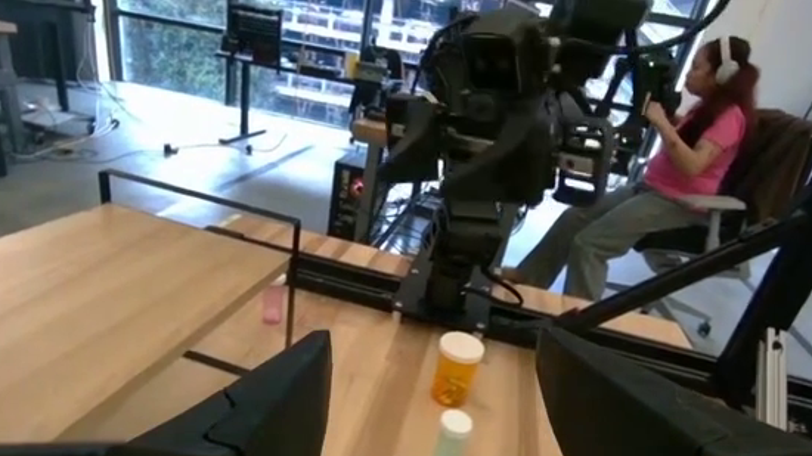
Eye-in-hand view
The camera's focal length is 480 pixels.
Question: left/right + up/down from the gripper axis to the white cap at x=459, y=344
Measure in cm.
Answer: Shift 5.9 cm to the right and 18.2 cm down.

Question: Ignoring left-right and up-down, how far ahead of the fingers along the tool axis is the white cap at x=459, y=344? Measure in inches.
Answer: Approximately 13.0 in.

